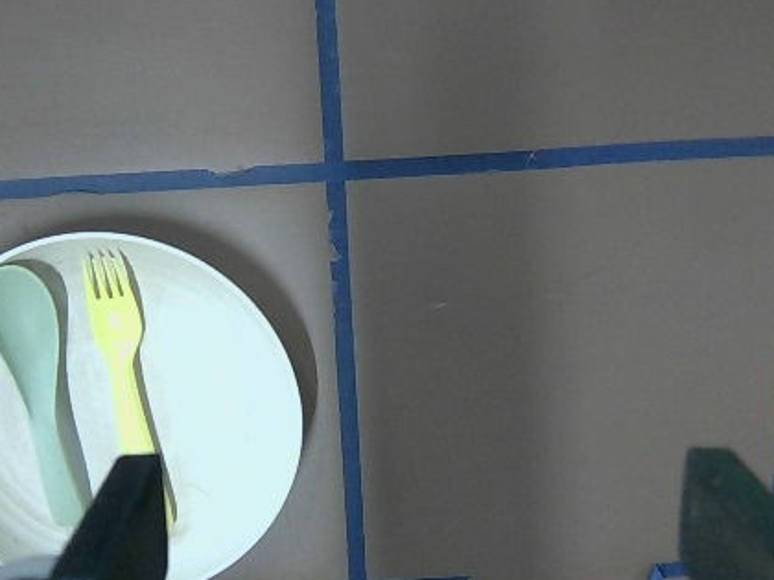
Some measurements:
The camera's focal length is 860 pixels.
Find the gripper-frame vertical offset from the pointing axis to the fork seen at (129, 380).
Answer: 80 mm down.
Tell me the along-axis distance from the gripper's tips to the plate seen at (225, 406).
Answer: 286 mm.
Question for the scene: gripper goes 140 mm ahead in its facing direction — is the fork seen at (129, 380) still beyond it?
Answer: Yes.
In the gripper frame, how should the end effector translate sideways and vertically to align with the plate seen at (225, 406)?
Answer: 89 mm left; 97 mm down.
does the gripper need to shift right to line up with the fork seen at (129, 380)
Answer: No.
